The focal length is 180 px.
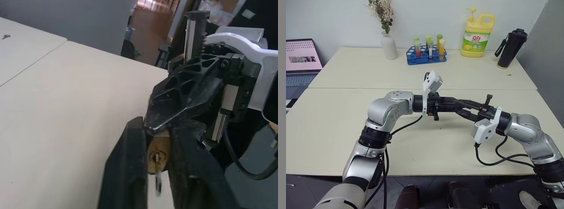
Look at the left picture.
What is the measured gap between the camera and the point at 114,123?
322 millimetres

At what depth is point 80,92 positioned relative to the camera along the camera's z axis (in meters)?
0.37

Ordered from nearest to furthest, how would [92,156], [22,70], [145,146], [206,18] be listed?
1. [145,146]
2. [206,18]
3. [92,156]
4. [22,70]

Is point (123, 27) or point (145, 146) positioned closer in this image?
point (145, 146)

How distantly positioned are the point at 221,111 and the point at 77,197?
188mm

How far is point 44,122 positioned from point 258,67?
0.29 meters

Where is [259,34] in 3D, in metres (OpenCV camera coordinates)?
(0.106, -0.061, 0.155)

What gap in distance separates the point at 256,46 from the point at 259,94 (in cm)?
3.4

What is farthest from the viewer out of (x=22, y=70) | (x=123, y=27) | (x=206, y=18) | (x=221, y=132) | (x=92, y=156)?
(x=123, y=27)

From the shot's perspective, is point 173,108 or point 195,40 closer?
point 173,108

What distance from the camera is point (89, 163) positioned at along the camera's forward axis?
24.8 cm

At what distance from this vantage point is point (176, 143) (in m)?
0.07

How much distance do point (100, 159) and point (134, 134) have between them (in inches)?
7.97

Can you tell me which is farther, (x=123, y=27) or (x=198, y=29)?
(x=123, y=27)

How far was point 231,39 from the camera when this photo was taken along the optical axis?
0.434 feet

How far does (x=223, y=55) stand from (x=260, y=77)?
0.03 m

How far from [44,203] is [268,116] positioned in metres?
0.23

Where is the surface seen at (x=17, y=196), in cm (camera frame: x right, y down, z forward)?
(-13.3, 10.1, 19.1)

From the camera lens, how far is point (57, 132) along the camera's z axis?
0.27 m

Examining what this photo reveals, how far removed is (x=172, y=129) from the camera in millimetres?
78

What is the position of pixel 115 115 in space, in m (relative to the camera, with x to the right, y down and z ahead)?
(-0.045, 0.021, 0.343)

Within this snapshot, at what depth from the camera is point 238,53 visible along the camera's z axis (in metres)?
0.13

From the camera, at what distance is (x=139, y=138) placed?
7.2 cm
